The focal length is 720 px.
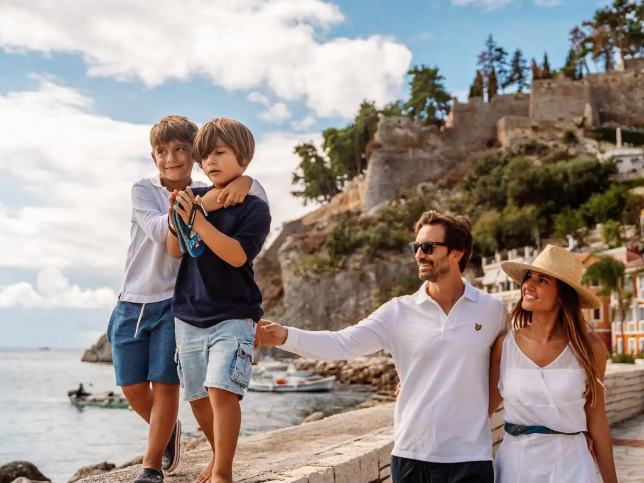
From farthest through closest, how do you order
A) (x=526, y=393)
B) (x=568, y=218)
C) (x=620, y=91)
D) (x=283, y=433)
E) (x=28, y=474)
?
(x=620, y=91)
(x=568, y=218)
(x=28, y=474)
(x=283, y=433)
(x=526, y=393)

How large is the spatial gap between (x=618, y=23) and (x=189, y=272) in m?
81.9

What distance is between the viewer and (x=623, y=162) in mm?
59880

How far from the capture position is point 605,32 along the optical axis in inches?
2979

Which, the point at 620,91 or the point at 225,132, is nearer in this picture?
the point at 225,132

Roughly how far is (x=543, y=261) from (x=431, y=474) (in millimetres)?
1068

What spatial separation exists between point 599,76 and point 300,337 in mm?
76137

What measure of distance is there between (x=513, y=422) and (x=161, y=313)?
171 centimetres

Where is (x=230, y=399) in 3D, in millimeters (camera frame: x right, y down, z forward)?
(-386, 663, 3025)

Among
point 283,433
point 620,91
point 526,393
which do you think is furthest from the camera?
point 620,91

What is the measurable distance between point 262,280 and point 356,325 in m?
63.2

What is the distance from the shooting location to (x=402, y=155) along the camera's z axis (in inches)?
2737

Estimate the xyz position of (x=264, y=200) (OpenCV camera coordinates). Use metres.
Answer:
(-0.26, -0.19, 3.27)

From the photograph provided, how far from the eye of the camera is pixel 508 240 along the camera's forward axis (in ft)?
185

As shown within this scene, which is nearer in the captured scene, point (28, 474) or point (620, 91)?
point (28, 474)

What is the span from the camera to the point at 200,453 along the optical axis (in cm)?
506

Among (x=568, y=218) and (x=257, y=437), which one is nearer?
(x=257, y=437)

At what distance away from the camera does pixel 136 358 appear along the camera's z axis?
11.6ft

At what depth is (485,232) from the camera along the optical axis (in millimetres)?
56061

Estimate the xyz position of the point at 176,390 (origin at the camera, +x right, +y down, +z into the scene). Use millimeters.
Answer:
(-716, 735, 3548)

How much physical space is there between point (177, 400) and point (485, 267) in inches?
1979

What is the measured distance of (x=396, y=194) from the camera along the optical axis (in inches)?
2690

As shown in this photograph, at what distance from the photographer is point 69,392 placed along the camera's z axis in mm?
39256
